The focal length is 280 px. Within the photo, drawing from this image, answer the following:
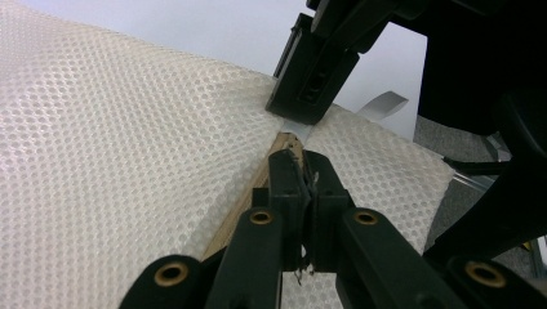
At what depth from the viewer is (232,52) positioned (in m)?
0.242

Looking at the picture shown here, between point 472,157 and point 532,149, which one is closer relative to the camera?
point 532,149

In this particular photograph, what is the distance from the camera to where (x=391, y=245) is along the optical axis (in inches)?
2.40

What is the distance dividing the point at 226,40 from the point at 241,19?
0.125 ft

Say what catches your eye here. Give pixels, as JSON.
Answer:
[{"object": "white label", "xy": [382, 103]}]

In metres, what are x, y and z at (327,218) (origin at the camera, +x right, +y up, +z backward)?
(0.014, -0.017, -0.076)

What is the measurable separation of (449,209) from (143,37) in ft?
3.367

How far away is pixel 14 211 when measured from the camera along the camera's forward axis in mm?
132

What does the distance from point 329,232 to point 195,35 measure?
22.3 centimetres

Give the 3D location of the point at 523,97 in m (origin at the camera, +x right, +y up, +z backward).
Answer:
(0.200, 0.046, -0.223)

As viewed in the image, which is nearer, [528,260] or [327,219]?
[327,219]

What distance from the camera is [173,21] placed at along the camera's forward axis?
24.5 centimetres

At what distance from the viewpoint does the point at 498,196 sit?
0.280m

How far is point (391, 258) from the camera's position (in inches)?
2.24

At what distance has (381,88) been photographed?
24.9 cm

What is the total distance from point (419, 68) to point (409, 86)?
0.030 metres

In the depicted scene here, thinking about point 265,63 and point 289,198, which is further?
point 265,63

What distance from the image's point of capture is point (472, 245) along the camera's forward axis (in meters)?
0.330
